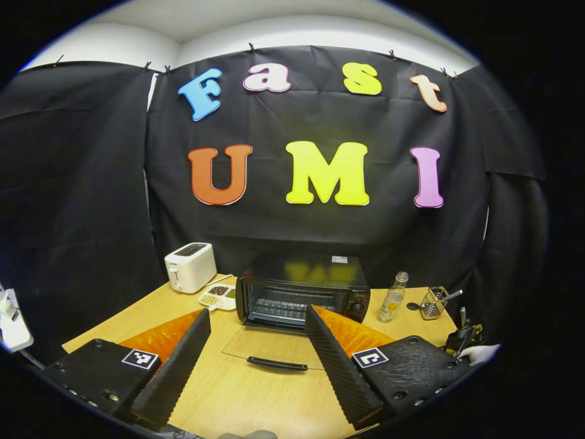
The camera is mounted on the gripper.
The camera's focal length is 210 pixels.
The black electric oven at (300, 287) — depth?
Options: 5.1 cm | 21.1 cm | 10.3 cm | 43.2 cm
43.2 cm
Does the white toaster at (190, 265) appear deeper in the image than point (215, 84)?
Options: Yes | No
No
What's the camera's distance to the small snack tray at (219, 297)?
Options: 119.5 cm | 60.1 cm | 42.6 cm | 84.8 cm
60.1 cm
